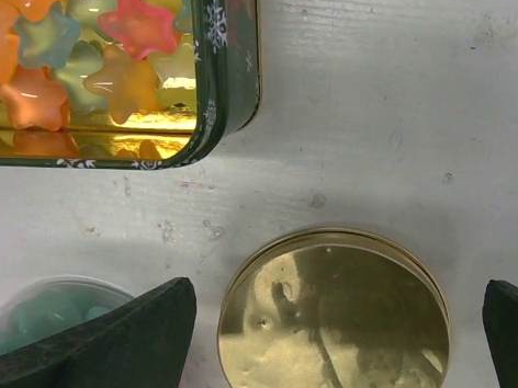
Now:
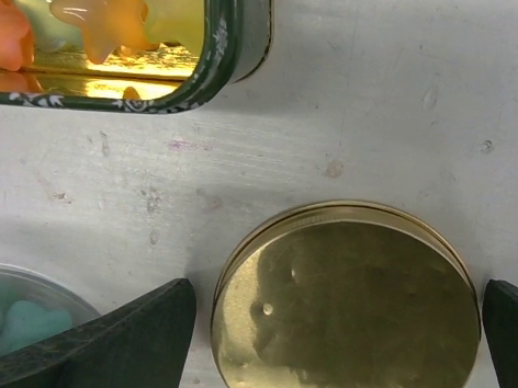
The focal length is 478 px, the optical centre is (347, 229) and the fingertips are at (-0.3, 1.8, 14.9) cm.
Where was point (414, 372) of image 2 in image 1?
[395, 376]
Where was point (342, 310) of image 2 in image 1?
[328, 322]
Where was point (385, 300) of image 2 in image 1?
[367, 313]
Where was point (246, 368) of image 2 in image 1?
[249, 374]
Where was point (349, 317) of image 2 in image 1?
[334, 327]
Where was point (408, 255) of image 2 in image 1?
[385, 274]
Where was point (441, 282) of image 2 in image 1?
[416, 297]
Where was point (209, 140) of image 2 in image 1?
[212, 180]
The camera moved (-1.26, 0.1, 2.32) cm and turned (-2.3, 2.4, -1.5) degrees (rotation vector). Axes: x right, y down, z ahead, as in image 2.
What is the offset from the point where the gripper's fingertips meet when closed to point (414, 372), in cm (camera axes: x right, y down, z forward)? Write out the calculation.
In image 1: (395, 376)
Lens distortion: small
With the camera's turn undone = (395, 376) rotated by (2.3, -2.4, 1.5) degrees = (371, 356)
Shift in x = 371 − 414 = -43 px
Pixels from centre = 371 − 347 = 24 px
Depth = (focal length × move right − pixels from centre × move ahead) / shift = (478 × (-1.26) − 24 × 2.32) / (-43) = (-602.28 − 55.68) / (-43) = -657.96 / (-43) = 15.3 cm
Right of the camera = (x − centre x) × depth / focal length = (414 − 347) × 15.3 / 478 = 2.1 cm
Down from the camera = (y − centre y) × depth / focal length = (372 − 229) × 15.3 / 478 = 4.6 cm
Offset = (right, down, depth) − fingertips = (2.1, 4.6, 15.3) − (-0.3, 1.8, 14.9) = (2.4, 2.8, 0.4) cm
Between the fingers? no
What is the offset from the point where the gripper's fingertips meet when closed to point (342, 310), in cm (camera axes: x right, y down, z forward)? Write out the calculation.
In image 1: (328, 322)
Lens distortion: small
With the camera's turn undone = (328, 322) rotated by (2.3, -2.4, 1.5) degrees = (306, 302)
Shift in x = 306 − 342 = -36 px
Pixels from centre = 306 − 347 = -41 px
Depth = (focal length × move right − pixels from centre × move ahead) / shift = (478 × (-1.26) − (-41) × 2.32) / (-36) = (-602.28 − (-95.12)) / (-36) = -507.16 / (-36) = 14.1 cm
Right of the camera = (x − centre x) × depth / focal length = (342 − 347) × 14.1 / 478 = -0.1 cm
Down from the camera = (y − centre y) × depth / focal length = (310 − 229) × 14.1 / 478 = 2.4 cm
Offset = (right, down, depth) − fingertips = (-0.1, 2.4, 14.1) − (-0.3, 1.8, 14.9) = (0.2, 0.6, -0.8) cm
Between the fingers? yes
